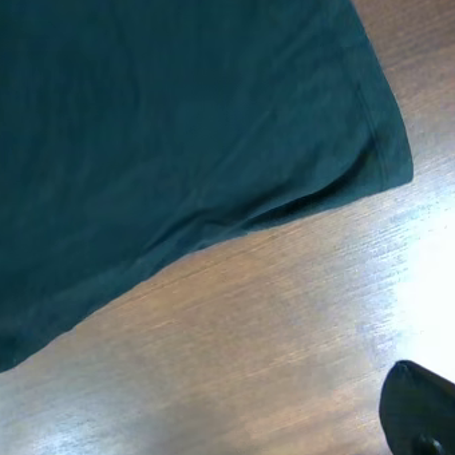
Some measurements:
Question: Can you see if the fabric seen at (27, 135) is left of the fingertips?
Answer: Yes

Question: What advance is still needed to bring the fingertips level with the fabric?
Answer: 11.4 inches

